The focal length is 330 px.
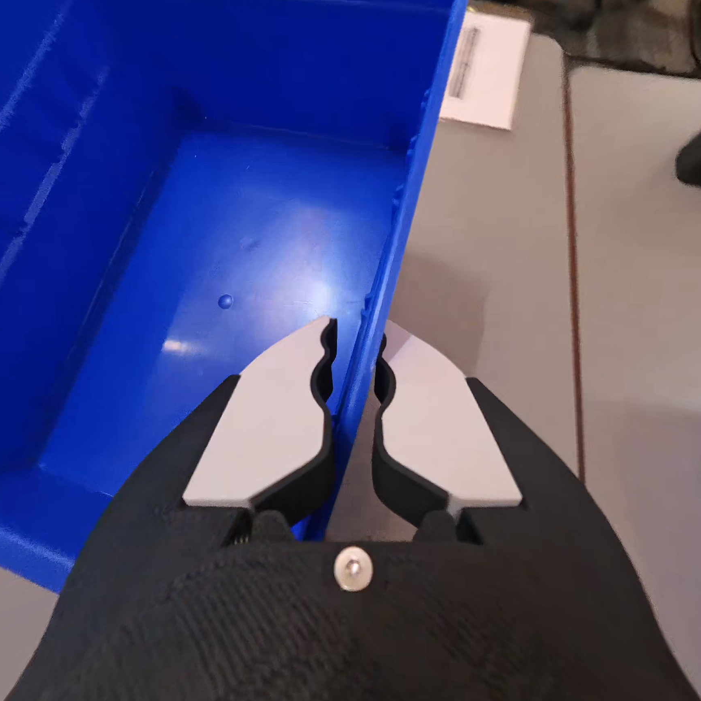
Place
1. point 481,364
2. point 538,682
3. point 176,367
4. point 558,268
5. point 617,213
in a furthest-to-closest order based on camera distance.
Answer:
point 617,213
point 558,268
point 481,364
point 176,367
point 538,682

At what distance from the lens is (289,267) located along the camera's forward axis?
0.685ft

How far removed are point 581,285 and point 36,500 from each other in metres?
0.435

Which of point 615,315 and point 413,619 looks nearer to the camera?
point 413,619

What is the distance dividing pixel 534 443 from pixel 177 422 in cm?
19.0

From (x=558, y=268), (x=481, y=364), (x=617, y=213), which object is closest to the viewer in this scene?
(x=481, y=364)

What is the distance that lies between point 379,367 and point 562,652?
7.3 cm

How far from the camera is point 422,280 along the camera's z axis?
292mm

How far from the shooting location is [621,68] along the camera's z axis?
1332mm

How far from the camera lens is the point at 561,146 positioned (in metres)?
0.338

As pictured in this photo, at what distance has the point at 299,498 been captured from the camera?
71 mm

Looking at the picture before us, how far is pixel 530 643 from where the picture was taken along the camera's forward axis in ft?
0.143

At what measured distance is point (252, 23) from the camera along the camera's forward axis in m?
0.171

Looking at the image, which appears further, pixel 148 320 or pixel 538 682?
pixel 148 320

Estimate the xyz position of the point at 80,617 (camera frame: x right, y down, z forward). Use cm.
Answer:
(-3.9, 3.9, 5.0)

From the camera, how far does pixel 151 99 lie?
0.214m

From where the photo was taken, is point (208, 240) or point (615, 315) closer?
point (208, 240)

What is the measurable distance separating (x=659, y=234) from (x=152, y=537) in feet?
1.555

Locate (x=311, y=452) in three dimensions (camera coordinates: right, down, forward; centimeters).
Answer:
(-0.9, 2.2, 7.3)

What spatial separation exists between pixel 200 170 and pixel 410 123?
147 millimetres

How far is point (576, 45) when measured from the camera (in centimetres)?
136.6

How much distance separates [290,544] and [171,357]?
0.185m

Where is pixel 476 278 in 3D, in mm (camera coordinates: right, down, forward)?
(114, -66, 293)
